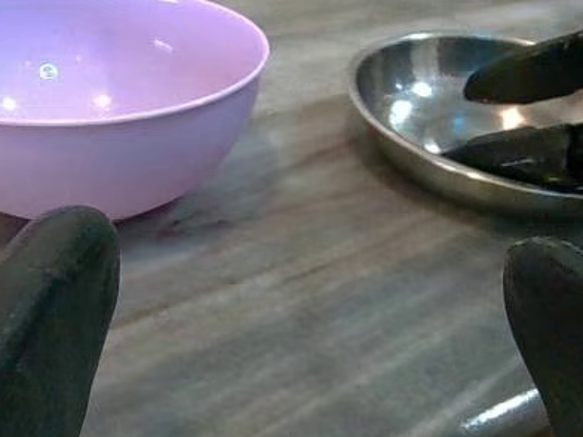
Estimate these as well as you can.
closest to lens, the spot at pixel 221,302 or the spot at pixel 119,80: spot at pixel 221,302
bowl (x, y): 60,88
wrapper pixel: Wrapper not visible.
farther from viewpoint the dish seen at 413,94 vs the spot at pixel 502,399: dish seen at 413,94
